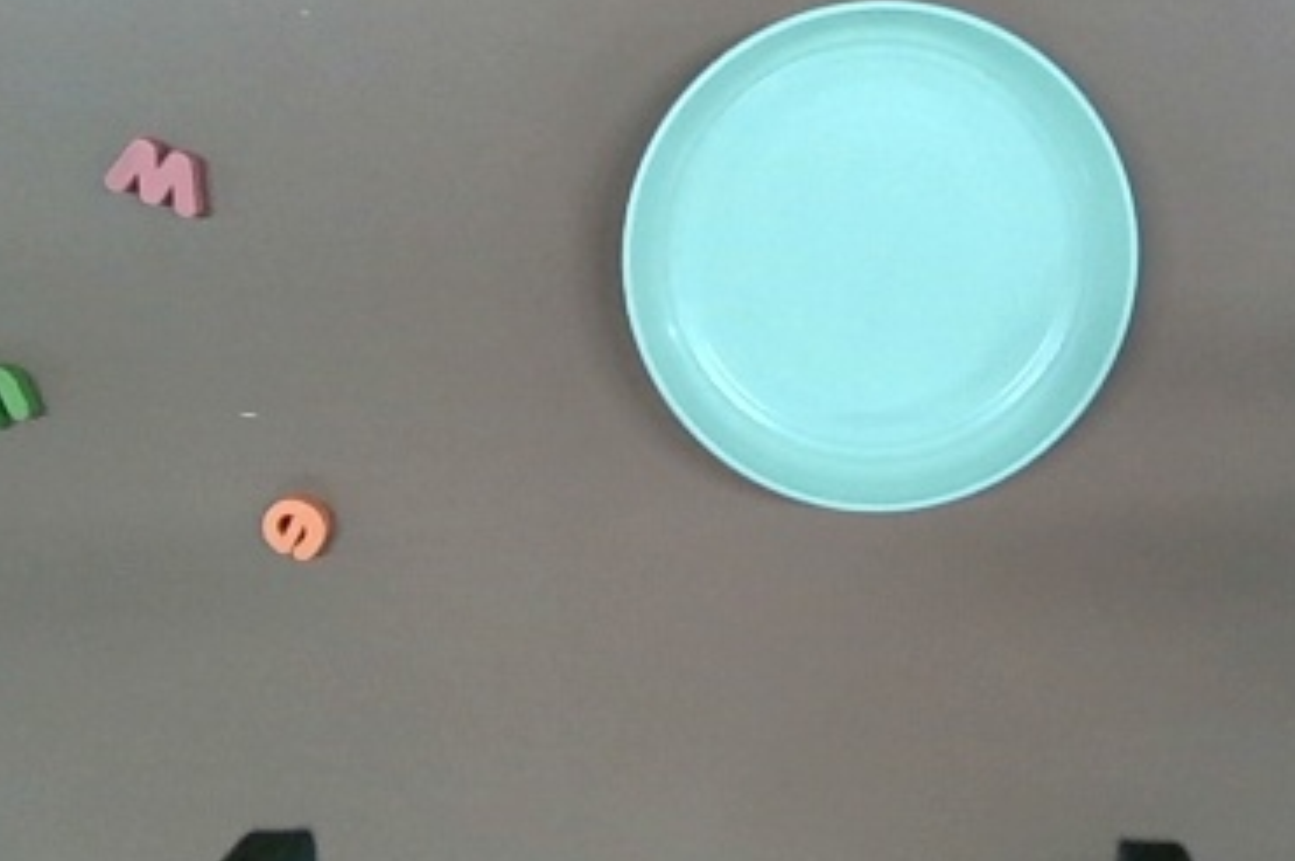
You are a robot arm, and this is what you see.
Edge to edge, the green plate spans 19.9 cm.
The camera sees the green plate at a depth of 54.1 cm.
